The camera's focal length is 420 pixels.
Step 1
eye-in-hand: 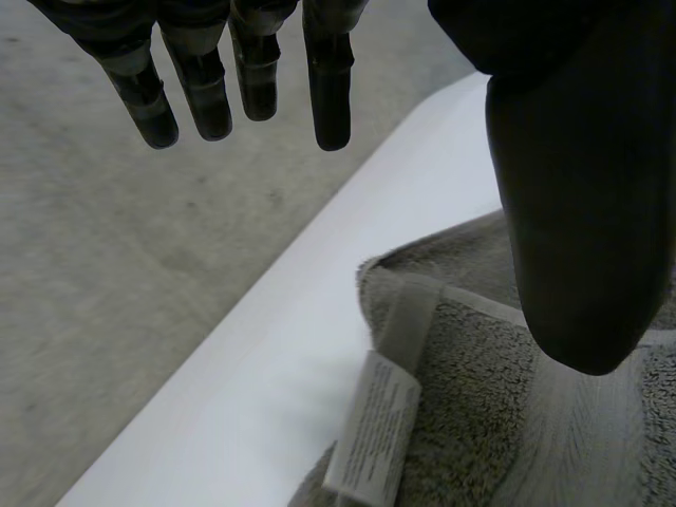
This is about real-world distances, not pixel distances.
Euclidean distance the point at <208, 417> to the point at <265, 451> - 10.9 centimeters
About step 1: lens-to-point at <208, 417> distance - 41.9 centimeters
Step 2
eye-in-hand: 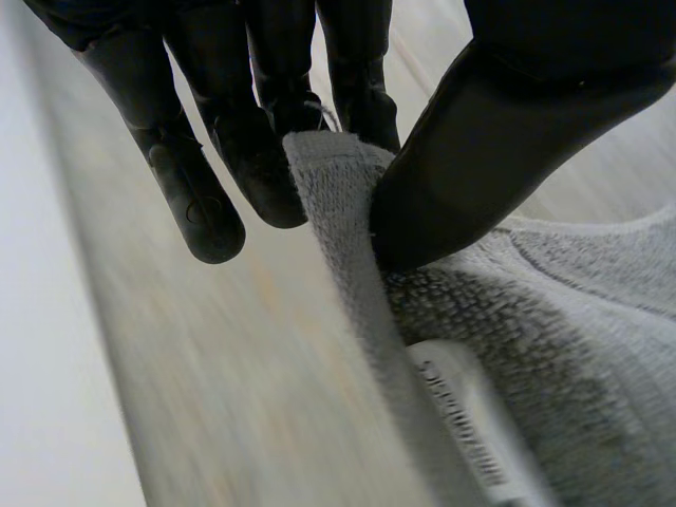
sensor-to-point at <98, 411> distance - 49.1 centimeters
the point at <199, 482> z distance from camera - 48.1 centimeters
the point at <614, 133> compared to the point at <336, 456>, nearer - the point at <336, 456>
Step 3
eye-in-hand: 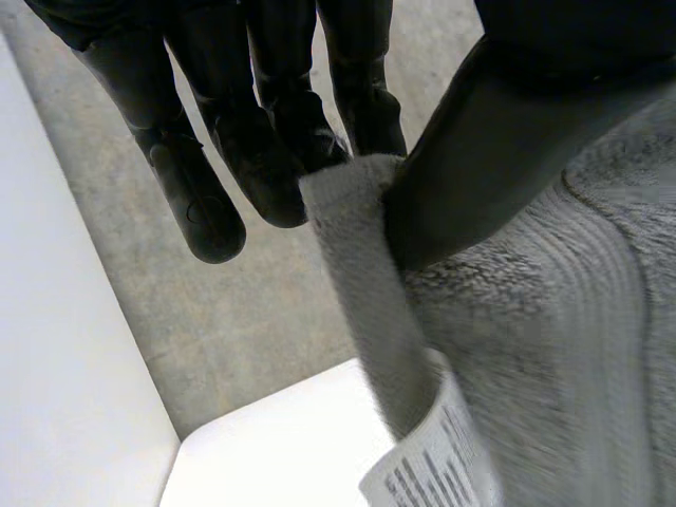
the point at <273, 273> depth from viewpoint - 70.7 centimeters
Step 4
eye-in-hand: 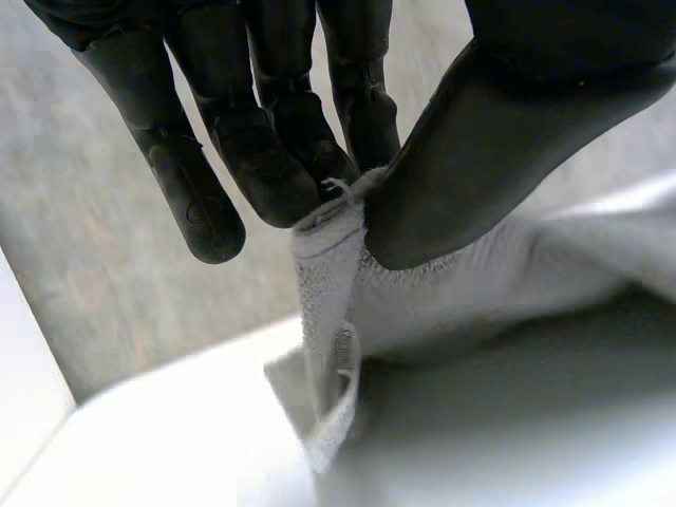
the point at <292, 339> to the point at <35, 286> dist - 31.9 centimeters
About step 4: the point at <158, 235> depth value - 52.7 centimeters
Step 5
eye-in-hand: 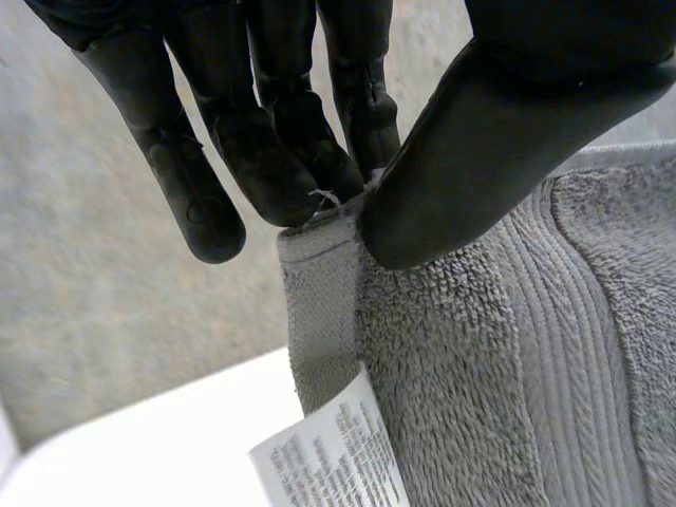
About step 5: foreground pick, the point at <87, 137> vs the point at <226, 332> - the point at <87, 137>
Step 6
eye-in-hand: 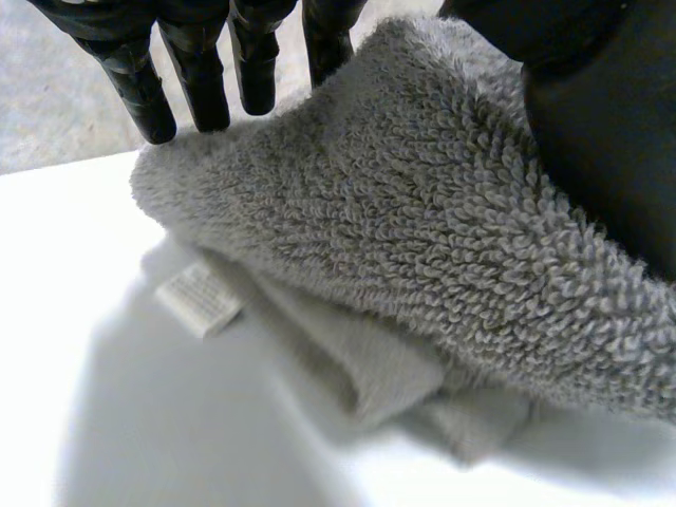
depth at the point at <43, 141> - 48.9 centimeters
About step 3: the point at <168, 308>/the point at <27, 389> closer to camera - the point at <27, 389>
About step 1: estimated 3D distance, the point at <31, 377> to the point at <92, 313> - 9.3 centimeters
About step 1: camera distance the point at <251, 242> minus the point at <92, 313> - 13.3 centimeters
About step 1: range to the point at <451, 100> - 78.8 centimeters
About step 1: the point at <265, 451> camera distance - 33.7 centimeters
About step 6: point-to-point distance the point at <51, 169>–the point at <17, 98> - 8.5 centimeters
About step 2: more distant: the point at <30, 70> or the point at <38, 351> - the point at <30, 70>
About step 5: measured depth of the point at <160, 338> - 58.8 centimeters
